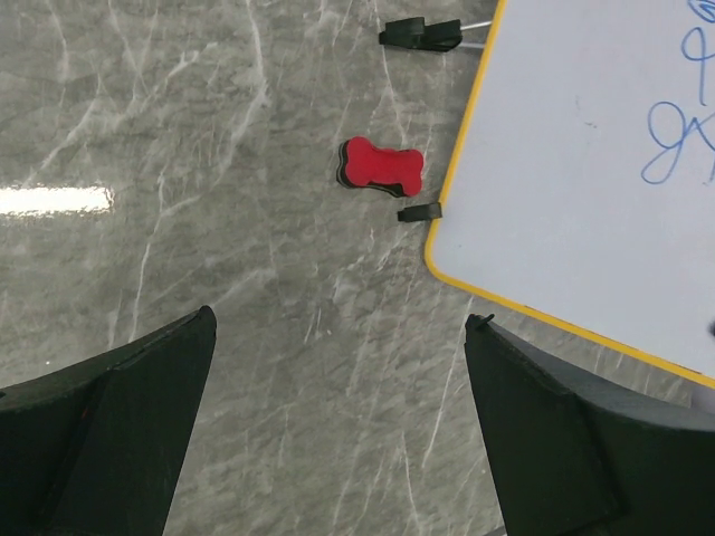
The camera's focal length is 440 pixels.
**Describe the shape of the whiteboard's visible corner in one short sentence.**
The corner is rounded.

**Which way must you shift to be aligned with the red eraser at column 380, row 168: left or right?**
right

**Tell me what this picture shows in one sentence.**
Two dark gripper fingers reach over a grey marble-patterned surface with a red and black eraser lying beside a yellow-edged whiteboard that has blue handwriting on it.

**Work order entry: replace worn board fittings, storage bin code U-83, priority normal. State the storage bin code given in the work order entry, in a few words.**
U-83

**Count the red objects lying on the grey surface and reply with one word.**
One

